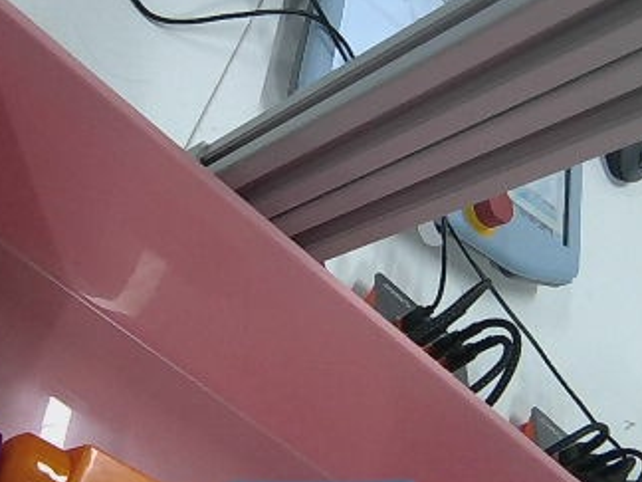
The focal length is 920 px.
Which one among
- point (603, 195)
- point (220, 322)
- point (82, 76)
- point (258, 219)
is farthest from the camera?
point (603, 195)

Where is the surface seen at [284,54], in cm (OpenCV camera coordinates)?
(-2.6, -13.1, 65.1)

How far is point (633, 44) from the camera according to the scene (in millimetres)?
264

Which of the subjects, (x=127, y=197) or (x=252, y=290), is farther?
(x=252, y=290)

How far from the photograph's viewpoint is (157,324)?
14.27 inches

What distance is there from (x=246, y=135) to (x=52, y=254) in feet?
0.295

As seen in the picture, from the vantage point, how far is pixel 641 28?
0.259 m

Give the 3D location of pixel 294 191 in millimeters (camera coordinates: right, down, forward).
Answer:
(-11, -19, 359)

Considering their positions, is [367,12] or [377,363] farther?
[367,12]

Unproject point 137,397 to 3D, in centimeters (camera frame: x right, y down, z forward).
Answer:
(-7.3, 6.3, 36.4)

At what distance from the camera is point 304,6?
674 mm

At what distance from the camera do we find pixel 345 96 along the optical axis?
0.317 m

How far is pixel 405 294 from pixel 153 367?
323 mm

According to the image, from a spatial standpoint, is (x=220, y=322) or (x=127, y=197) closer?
(x=127, y=197)

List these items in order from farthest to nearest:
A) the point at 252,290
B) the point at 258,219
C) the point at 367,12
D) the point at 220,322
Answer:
the point at 367,12, the point at 220,322, the point at 252,290, the point at 258,219

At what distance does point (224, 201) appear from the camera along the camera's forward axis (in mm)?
294

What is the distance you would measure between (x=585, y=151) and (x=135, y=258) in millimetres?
159

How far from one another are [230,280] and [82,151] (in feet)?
0.231

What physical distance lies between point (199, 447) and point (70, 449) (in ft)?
0.194

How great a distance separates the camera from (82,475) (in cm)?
30.3

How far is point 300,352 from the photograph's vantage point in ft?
1.152

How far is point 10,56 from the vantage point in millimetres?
268
